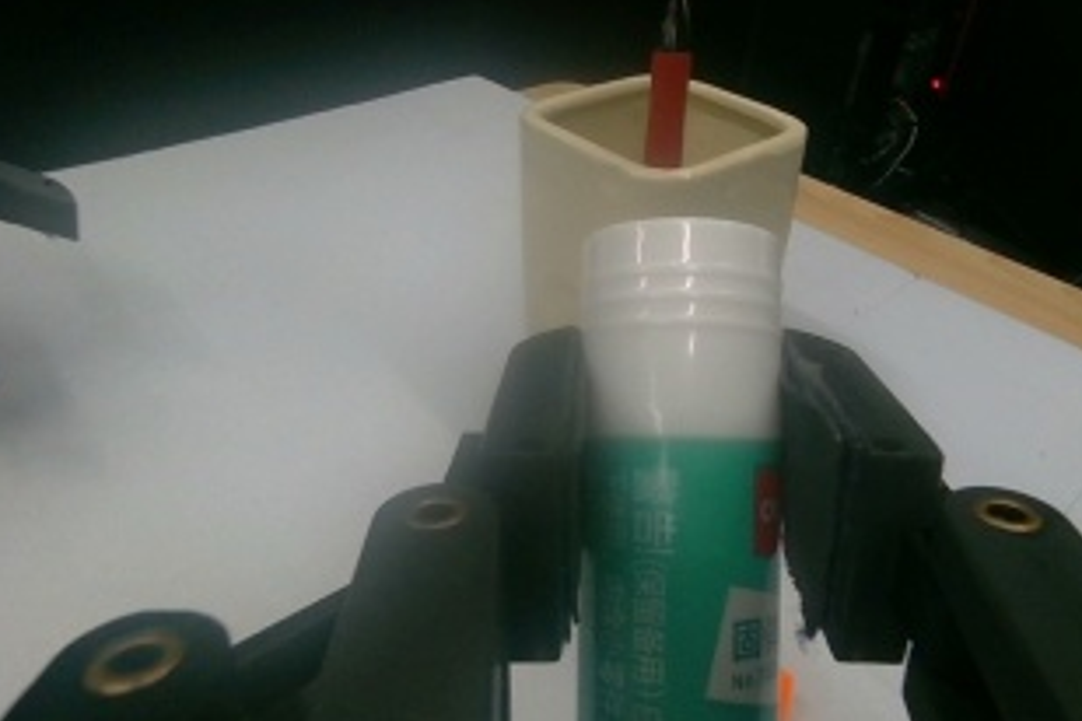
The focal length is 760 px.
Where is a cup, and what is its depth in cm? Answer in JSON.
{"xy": [593, 187], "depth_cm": 24.3}
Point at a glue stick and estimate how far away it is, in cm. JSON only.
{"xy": [681, 306], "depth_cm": 8.8}
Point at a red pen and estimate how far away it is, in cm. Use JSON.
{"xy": [670, 57], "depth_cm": 21.7}
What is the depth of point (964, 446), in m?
0.301
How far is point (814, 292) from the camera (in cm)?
38.5
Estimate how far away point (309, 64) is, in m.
1.076
